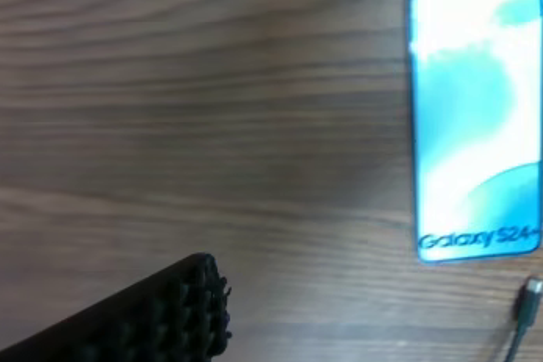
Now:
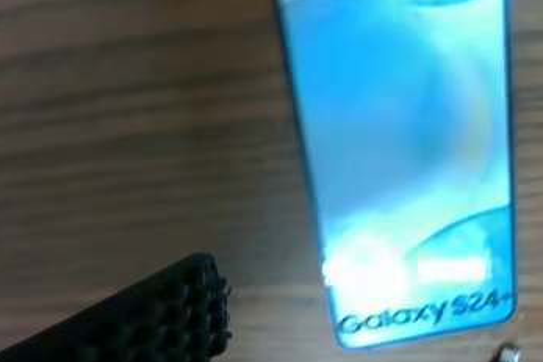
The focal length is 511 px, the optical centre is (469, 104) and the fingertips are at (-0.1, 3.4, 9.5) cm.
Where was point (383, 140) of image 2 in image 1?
[463, 110]
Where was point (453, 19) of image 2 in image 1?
[511, 38]
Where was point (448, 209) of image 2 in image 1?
[498, 161]
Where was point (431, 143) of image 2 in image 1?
[492, 115]
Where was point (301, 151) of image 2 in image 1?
[411, 114]
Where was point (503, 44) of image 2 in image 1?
[540, 55]
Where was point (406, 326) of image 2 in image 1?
[464, 247]
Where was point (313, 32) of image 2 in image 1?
[429, 40]
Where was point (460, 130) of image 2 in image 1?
[510, 108]
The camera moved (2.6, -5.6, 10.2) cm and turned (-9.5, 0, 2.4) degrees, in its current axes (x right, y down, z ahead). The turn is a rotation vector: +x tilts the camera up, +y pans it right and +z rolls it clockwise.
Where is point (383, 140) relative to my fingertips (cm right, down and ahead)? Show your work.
In image 1: (463, 110)
Lens distortion: small
Without the rotation = (463, 110) rotated by (9.5, 0, -2.4) degrees = (461, 25)
Shift in y = 25 - 140 = -115 px
Pixels from centre = 25 - 104 = -79 px
Depth = (focal length * move down - pixels from centre * move ahead) / shift = (511 * (-5.6) - (-79) * 10.2) / (-115) = (-2861.6 - (-805.8)) / (-115) = -2055.8 / (-115) = 17.9 cm
Right of the camera = (x - centre x) * depth / focal length = (383 - 469) * 17.9 / 511 = -3.0 cm
Down from the camera = (y - centre y) * depth / focal length = (140 - 104) * 17.9 / 511 = 1.3 cm
From the fingertips = (right, down, depth) - fingertips = (-3.0, 1.3, 17.9) - (-0.1, 3.4, 9.5) = (-2.9, -2.1, 8.4) cm
Between the fingers? no
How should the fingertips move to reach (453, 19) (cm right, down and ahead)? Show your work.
In image 1: (511, 38)
Lens distortion: small
Without the rotation = (511, 38) rotated by (9.5, 0, -2.4) degrees = (508, -53)
Shift in y = -53 - 19 = -72 px
Pixels from centre = -53 - 104 = -157 px
Depth = (focal length * move down - pixels from centre * move ahead) / shift = (511 * (-5.6) - (-157) * 10.2) / (-72) = (-2861.6 - (-1601.4)) / (-72) = -1260.2 / (-72) = 17.5 cm
Right of the camera = (x - centre x) * depth / focal length = (453 - 469) * 17.5 / 511 = -0.5 cm
Down from the camera = (y - centre y) * depth / focal length = (19 - 104) * 17.5 / 511 = -2.9 cm
From the fingertips = (right, down, depth) - fingertips = (-0.5, -2.9, 17.5) - (-0.1, 3.4, 9.5) = (-0.4, -6.3, 8.0) cm
Between the fingers? no
